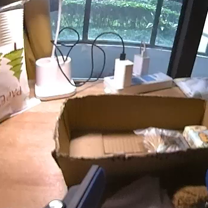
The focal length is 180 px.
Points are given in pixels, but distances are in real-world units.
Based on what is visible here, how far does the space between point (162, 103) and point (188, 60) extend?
0.364m

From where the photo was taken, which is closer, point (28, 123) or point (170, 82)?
point (28, 123)

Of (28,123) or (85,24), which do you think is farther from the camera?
(85,24)

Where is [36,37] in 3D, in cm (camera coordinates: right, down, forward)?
(-18.4, -17.1, 43.4)

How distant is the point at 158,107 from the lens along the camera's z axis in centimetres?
31.3

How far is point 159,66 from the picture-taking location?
26.44 inches

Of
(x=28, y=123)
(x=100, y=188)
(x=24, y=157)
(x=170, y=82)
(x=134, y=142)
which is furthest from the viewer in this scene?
(x=170, y=82)

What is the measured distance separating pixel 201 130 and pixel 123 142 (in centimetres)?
14.0

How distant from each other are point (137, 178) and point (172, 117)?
15.1 centimetres

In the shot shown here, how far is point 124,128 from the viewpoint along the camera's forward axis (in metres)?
0.325

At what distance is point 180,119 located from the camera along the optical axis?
323 millimetres

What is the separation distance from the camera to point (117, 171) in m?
0.208

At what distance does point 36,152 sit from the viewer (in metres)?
0.280

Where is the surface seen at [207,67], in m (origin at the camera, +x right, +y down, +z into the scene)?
(1.193, -0.470, 1.904)

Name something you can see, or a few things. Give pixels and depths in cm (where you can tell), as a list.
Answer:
- lit desk lamp (54, 80): 43.8 cm
- small tissue pack (200, 136): 26.9 cm
- brown fuzzy toy (190, 198): 16.1 cm
- clear packet (164, 139)
- low cardboard box (143, 162): 19.8 cm

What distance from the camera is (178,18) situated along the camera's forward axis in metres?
0.569

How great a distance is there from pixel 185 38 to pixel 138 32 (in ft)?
0.532

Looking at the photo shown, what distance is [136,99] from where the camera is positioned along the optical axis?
1.007 feet
